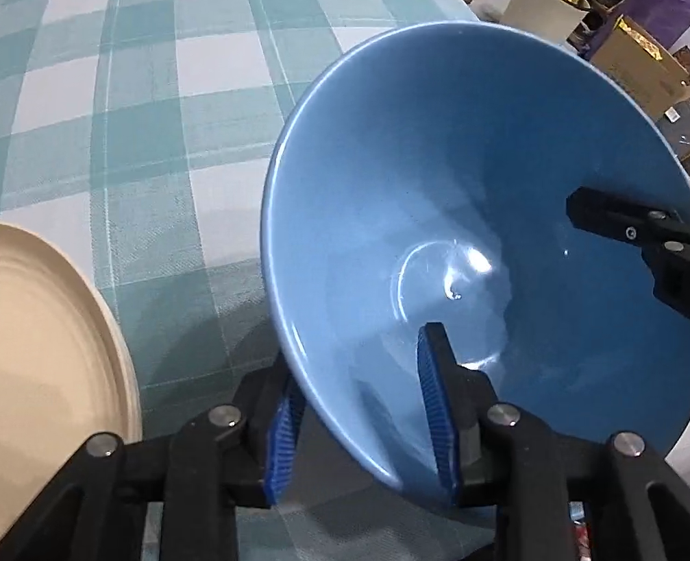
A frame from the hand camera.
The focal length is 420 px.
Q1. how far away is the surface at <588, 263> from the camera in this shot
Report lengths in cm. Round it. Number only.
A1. 17

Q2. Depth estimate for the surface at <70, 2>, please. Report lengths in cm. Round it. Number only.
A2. 30

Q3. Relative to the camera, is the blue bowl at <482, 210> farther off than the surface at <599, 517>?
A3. yep

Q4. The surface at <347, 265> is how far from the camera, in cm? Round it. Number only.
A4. 15

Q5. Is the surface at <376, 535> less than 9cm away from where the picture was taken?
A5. nope

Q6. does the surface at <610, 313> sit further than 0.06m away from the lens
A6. yep

